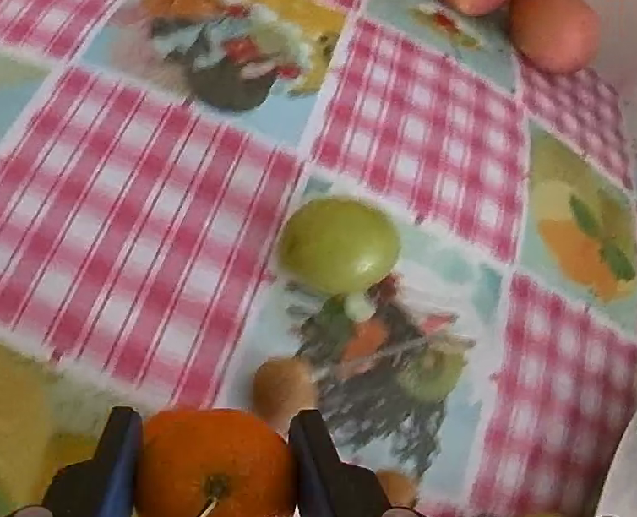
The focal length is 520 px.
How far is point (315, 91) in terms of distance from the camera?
0.258 metres

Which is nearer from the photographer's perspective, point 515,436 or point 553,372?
point 515,436

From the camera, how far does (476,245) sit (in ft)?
0.854

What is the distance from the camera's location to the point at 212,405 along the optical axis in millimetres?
185

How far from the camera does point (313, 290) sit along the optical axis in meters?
0.218

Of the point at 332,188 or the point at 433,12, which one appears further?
the point at 433,12

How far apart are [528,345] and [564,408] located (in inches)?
1.63

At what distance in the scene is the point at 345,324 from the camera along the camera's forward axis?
0.715 feet

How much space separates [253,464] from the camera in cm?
9.8

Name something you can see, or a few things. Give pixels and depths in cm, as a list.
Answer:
- round orange tangerine (215, 487): 9.3 cm

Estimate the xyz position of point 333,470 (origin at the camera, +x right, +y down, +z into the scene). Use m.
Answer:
(0.004, 0.039, 0.091)

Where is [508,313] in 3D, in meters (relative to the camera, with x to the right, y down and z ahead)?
(0.098, 0.027, 0.253)

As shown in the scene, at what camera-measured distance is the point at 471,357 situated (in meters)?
0.235

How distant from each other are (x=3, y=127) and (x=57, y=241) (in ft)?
0.208

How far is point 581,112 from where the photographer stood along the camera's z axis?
1.174 ft

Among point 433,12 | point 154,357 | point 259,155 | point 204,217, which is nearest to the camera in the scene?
point 154,357

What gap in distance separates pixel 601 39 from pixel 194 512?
0.468 meters

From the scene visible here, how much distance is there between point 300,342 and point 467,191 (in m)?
0.128
